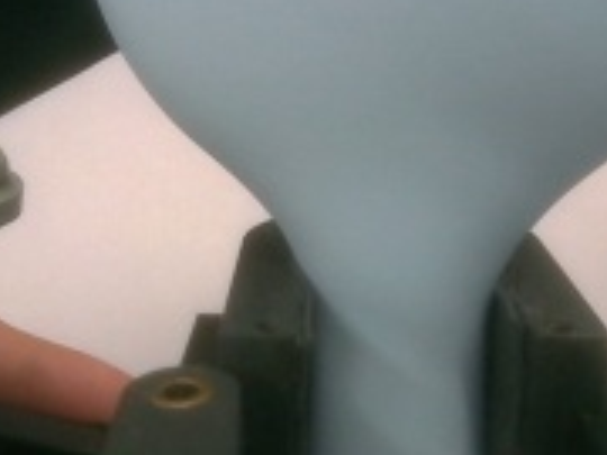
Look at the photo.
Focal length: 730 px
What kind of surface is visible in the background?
A plain, whitish flat surface

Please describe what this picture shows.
The picture is a close view of a pale blue object with a narrow end that widens upward, positioned between two dark gripper jaws, with part of what appears to be a human finger at the lower left.

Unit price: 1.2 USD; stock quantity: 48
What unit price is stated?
The stated unit price is 1.2 USD.

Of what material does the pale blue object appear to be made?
Smooth plastic, apparently

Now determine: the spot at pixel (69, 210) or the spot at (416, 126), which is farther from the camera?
the spot at pixel (69, 210)

